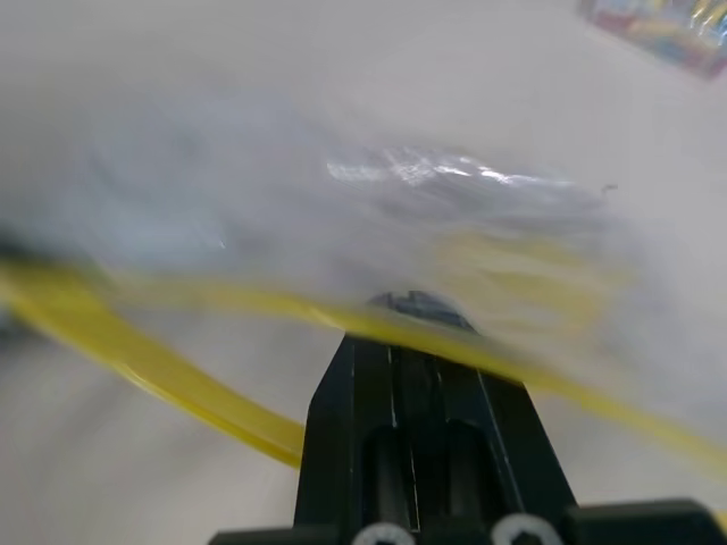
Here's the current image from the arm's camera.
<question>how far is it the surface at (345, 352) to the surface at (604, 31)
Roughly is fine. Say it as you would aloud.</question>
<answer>thirty centimetres</answer>
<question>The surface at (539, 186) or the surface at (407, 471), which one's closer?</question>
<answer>the surface at (407, 471)</answer>
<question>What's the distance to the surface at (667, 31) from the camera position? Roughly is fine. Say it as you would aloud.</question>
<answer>twenty-six centimetres</answer>
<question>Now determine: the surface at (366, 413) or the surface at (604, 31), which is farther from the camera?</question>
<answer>the surface at (604, 31)</answer>
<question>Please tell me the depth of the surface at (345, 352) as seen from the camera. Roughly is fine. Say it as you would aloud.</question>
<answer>seven centimetres</answer>
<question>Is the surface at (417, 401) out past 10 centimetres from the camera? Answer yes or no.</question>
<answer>no</answer>
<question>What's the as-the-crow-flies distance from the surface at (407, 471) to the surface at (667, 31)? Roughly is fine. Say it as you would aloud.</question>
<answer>thirty-two centimetres</answer>
